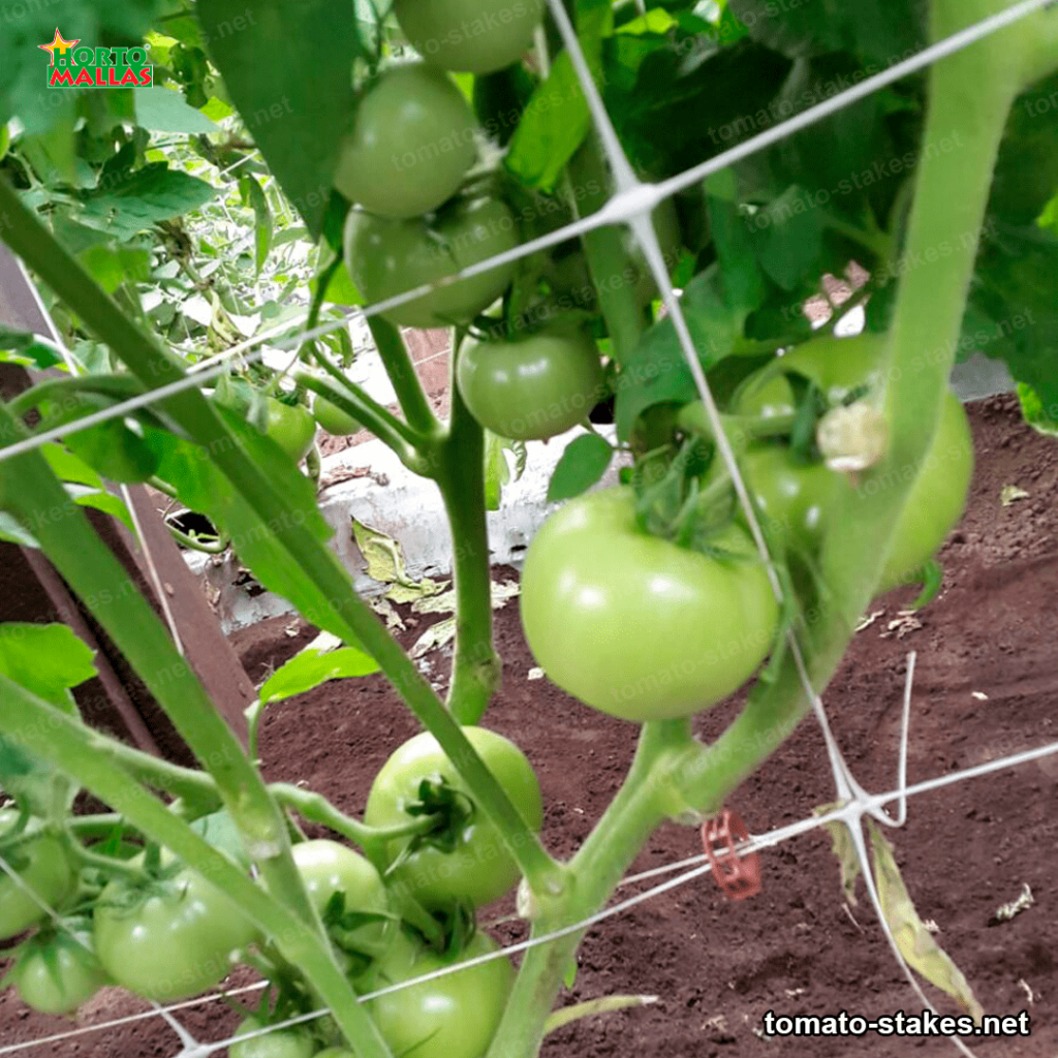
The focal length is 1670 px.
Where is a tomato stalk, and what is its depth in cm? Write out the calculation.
Position in the image: (468, 559)
Endpoints: (455, 352), (477, 720)
Apparent size = √((477 - 455)² + (720 - 352)²) = 369 px
True size ≈ 15.6 cm
Distance from the camera = focal length · true size / apparent size = 1670 · 15.6 / 369 = 70.6 cm
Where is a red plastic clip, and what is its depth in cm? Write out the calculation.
Position in the image: (727, 857)
Endpoints: (716, 816), (745, 899)
Apparent size = √((745 - 716)² + (899 - 816)²) = 88 px
True size ≈ 3.0 cm
Distance from the camera = focal length · true size / apparent size = 1670 · 3.0 / 88 = 56.9 cm
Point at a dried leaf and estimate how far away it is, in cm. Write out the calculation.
Position in the image: (915, 929)
Endpoints: (869, 819), (974, 1020)
Apparent size = √((974 - 869)² + (1020 - 819)²) = 227 px
True size ≈ 7.4 cm
Distance from the camera = focal length · true size / apparent size = 1670 · 7.4 / 227 = 54.4 cm
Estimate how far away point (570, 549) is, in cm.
46.9
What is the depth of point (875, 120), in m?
0.46
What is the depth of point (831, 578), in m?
0.46
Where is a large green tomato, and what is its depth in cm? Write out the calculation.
Position in the image: (643, 612)
Endpoints: (524, 569), (763, 656)
Apparent size = √((763 - 524)² + (656 - 569)²) = 254 px
True size ≈ 7.0 cm
Distance from the camera = focal length · true size / apparent size = 1670 · 7.0 / 254 = 46.0 cm
